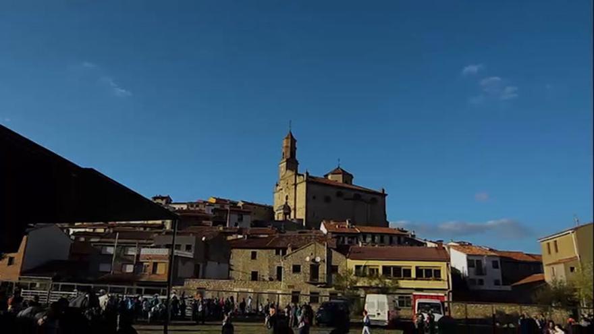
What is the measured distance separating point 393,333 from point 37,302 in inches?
612

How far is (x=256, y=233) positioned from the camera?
6222cm

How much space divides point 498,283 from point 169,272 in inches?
1934

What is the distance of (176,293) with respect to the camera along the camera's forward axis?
3647 cm

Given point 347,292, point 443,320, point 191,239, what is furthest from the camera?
point 191,239

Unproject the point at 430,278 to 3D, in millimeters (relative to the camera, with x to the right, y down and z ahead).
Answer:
(12232, 10219, 44219)

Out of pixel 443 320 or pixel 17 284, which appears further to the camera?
pixel 17 284

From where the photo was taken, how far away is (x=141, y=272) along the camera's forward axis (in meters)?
42.7

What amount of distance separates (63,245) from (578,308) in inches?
1747

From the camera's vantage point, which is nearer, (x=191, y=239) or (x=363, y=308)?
(x=363, y=308)

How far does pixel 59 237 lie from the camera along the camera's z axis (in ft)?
151

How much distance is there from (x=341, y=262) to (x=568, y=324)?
3154cm

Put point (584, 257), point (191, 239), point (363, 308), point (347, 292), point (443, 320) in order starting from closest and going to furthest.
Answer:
point (584, 257), point (443, 320), point (363, 308), point (347, 292), point (191, 239)

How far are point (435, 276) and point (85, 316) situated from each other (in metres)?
40.1

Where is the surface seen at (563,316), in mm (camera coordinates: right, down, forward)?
(11526, 6457, 20859)

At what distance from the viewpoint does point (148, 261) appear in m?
43.2

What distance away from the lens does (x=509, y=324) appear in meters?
17.1

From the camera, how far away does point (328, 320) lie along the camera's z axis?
63.1ft

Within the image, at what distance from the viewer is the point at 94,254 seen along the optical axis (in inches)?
1767

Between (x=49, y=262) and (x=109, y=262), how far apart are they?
556 cm

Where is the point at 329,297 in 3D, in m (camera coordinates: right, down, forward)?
(1.91, 7.61, 28.16)

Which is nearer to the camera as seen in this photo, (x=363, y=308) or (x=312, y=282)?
(x=363, y=308)

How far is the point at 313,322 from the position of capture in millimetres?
22594
